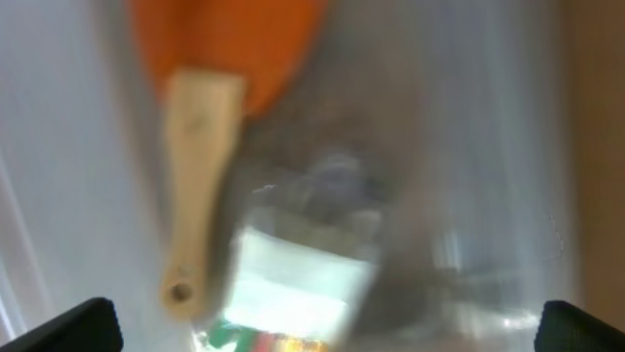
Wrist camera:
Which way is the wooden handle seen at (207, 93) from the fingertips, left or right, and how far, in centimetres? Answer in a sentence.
The TCP must translate sideways to align with the wooden handle seen at (207, 93), by 5.8 cm to the left.
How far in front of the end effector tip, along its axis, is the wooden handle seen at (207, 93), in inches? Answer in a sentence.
Ignoring sideways offset, the wooden handle seen at (207, 93) is ahead of the fingertips along the tool axis by 5.3 in.
